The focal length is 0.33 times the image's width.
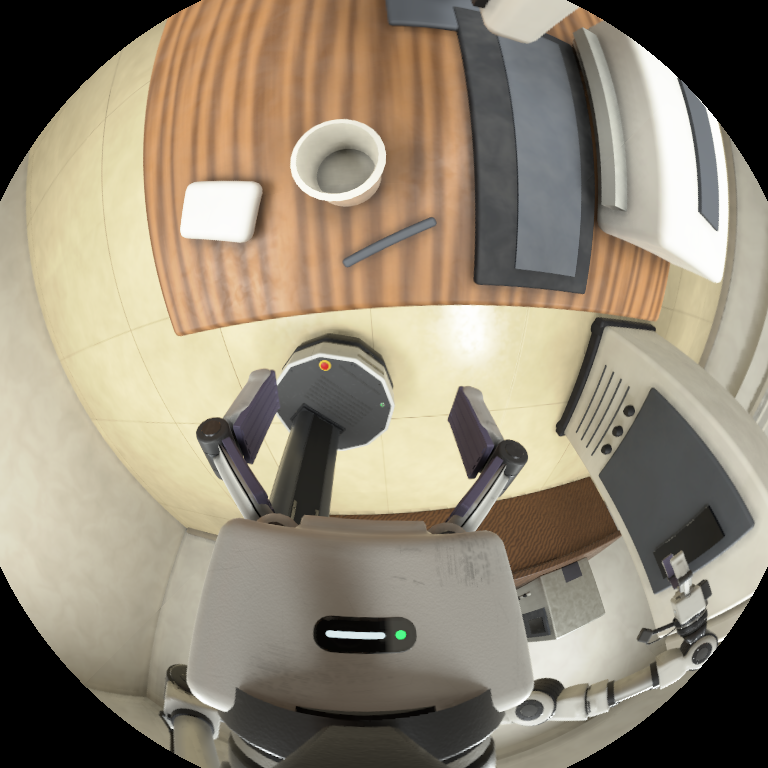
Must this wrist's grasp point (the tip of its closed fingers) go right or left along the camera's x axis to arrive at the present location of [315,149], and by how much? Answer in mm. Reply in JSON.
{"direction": "left", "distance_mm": 65}

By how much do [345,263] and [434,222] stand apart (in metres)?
0.13

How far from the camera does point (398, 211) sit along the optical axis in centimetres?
28.9

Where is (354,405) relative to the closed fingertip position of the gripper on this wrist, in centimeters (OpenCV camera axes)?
(-12.0, 8.8, 98.0)

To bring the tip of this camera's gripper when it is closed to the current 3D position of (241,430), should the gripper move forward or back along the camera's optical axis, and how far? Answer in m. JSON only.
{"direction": "back", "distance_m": 0.046}

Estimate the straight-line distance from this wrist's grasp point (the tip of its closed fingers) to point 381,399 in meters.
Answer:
0.97

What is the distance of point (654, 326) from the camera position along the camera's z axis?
113.1 cm

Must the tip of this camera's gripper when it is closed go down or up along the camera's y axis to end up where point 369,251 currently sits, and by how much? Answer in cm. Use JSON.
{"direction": "up", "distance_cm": 18.2}

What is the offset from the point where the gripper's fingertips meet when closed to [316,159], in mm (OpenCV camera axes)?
(-70, -270, 76)

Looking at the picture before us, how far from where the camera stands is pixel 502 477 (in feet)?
0.30

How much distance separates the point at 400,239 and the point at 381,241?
0.03m

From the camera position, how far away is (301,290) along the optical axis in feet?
1.14

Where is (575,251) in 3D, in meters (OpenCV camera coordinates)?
(0.301, -0.209, 0.286)

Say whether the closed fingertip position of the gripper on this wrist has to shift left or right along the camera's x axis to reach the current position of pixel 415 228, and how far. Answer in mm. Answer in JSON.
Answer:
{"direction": "right", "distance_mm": 51}

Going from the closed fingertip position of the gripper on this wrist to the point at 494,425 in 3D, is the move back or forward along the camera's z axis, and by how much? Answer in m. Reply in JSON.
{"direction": "back", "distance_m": 0.027}

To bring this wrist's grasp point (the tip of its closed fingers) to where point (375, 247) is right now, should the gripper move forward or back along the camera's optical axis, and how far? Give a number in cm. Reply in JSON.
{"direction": "forward", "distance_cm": 17.1}

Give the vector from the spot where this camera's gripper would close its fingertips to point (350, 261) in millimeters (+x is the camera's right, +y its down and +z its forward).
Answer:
(-36, -171, 181)

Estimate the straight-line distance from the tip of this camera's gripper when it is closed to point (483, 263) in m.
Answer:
0.29

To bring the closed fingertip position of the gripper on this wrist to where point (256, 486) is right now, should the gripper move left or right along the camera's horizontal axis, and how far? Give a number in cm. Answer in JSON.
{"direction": "left", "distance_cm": 3.0}
